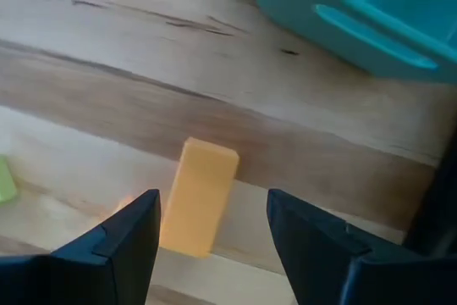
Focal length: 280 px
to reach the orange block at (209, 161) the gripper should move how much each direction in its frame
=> left by 1 mm, up by 1 mm, forward by 38 mm
